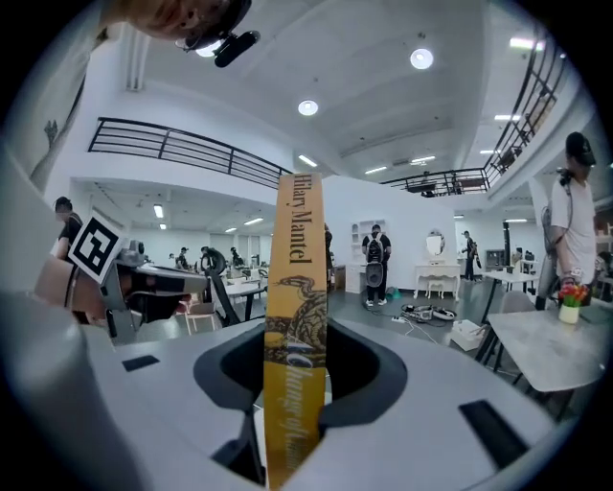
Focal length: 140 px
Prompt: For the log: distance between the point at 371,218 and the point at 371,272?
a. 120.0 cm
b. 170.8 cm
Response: b

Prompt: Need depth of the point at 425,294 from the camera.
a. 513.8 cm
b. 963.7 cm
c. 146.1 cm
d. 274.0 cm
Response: d

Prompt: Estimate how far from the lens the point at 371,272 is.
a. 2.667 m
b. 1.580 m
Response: a

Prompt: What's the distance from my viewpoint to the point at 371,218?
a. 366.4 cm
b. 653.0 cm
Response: a

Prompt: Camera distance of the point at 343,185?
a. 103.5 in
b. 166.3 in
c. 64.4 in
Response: b

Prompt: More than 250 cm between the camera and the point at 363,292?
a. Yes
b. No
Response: a

